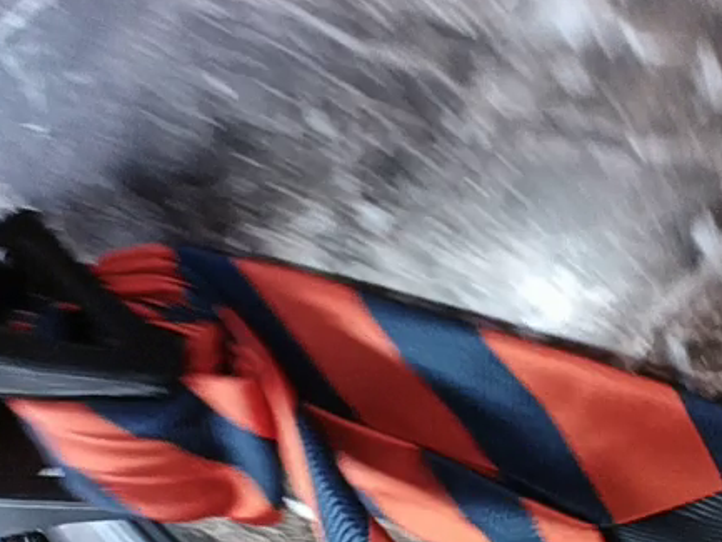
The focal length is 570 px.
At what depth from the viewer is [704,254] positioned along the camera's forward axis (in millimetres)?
72

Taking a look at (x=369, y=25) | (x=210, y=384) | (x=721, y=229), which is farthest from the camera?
(x=210, y=384)

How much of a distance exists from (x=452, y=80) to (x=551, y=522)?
0.082 metres

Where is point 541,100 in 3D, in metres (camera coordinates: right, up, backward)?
(0.027, 0.026, -0.081)

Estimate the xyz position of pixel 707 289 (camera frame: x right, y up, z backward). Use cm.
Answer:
(5.1, -0.2, -7.3)

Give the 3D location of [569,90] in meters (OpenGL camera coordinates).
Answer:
(0.030, 0.027, -0.078)

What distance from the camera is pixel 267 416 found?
12.4 centimetres

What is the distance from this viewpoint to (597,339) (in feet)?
0.288

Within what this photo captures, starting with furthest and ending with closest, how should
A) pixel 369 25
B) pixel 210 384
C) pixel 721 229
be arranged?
pixel 210 384
pixel 369 25
pixel 721 229

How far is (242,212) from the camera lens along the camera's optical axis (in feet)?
0.436

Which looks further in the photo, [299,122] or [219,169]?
[219,169]

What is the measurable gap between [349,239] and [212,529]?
0.551ft

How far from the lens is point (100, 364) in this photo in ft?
0.375

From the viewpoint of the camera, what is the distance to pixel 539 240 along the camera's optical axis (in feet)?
0.293

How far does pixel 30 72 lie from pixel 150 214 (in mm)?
94

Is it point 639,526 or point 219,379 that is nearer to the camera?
point 639,526

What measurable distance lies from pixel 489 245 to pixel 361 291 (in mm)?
32

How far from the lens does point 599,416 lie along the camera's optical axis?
0.088 m

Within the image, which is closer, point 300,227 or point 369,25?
point 369,25

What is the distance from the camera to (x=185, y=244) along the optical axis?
153 mm

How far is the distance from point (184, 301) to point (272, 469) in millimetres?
49

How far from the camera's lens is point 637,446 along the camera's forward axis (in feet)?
0.275
